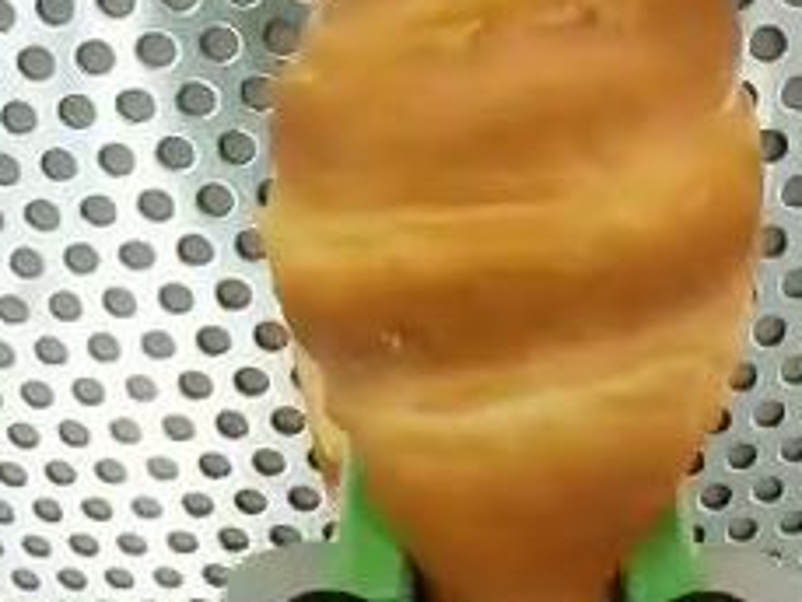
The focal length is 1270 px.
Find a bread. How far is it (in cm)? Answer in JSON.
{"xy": [513, 215], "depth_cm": 11.1}
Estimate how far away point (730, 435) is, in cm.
17.8
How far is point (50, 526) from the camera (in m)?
0.18
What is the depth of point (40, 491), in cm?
17.7
